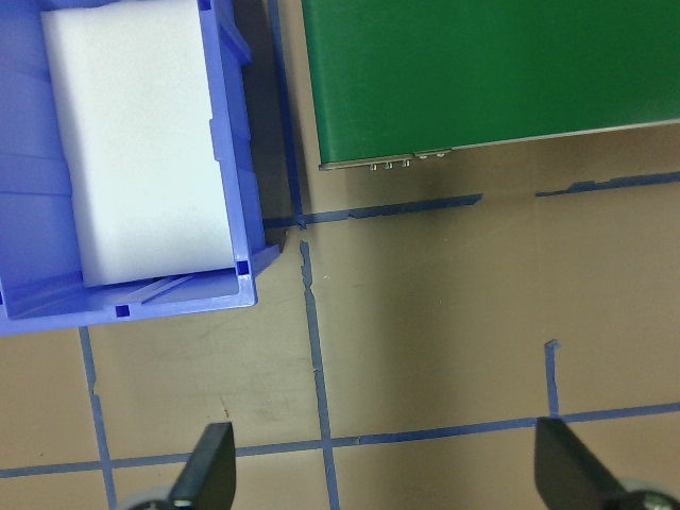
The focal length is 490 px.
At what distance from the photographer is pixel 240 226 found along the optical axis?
36.1cm

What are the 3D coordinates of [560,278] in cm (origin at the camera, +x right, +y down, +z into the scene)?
(21.6, 2.3, 49.2)

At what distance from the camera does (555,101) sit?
40.9 cm

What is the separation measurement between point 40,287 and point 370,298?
0.30 m

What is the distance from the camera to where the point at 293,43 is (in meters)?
0.48

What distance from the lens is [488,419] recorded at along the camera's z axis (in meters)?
0.51

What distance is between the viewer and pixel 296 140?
1.595 ft

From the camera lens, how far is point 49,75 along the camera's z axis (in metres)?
0.45

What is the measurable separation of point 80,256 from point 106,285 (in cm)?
3.7

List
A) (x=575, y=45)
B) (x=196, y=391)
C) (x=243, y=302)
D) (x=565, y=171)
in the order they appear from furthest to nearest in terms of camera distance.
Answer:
(x=196, y=391)
(x=565, y=171)
(x=575, y=45)
(x=243, y=302)

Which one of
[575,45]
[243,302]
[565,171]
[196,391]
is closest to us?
[243,302]

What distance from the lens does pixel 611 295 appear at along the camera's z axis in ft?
1.62

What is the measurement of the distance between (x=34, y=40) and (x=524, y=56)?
42.9 cm

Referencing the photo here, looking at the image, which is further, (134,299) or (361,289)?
(361,289)

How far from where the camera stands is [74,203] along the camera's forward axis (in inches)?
18.23

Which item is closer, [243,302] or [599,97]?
[243,302]

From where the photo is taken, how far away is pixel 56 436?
0.53m

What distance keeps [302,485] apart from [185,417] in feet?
0.47

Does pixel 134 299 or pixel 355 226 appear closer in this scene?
pixel 134 299

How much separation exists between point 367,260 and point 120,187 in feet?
0.81

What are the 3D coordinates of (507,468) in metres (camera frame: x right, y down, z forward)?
(0.171, 0.224, 0.517)

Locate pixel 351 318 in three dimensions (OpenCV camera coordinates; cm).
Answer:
(0.7, 6.4, 50.5)

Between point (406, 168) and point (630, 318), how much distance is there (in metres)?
0.27
